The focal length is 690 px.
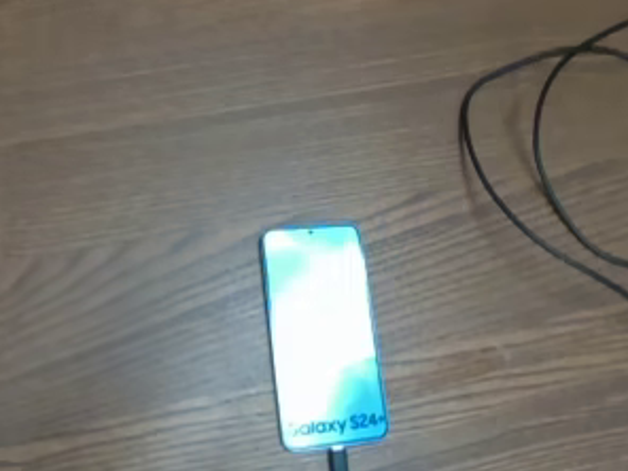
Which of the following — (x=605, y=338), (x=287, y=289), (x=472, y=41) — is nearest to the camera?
(x=287, y=289)

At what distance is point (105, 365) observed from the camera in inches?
18.34

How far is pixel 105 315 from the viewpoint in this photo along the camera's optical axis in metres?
0.476

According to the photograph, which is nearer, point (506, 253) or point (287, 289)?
point (287, 289)

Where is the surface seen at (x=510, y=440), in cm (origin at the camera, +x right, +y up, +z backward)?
(14.3, -15.0, -50.7)

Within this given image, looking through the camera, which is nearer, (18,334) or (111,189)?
(18,334)

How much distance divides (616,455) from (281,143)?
34.6 cm

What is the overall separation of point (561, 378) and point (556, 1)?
0.343 metres

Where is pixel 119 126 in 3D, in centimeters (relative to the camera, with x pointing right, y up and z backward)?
(-14.8, 8.3, -52.0)

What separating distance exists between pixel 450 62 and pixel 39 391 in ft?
1.364

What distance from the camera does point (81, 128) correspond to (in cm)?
51.3

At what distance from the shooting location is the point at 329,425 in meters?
0.478

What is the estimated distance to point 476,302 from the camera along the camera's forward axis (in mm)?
533

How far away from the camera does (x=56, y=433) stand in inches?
17.60

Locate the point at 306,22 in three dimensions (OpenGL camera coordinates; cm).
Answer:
(-0.7, 17.9, -57.8)

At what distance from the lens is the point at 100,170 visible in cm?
50.6

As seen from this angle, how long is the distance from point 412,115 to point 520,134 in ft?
0.312

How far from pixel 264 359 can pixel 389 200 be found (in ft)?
0.521

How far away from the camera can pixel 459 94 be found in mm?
585

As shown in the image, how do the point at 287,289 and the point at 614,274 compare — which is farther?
the point at 614,274

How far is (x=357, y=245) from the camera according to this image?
519 mm

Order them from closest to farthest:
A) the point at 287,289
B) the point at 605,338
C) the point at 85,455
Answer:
the point at 85,455
the point at 287,289
the point at 605,338

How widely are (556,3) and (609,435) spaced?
0.380 metres
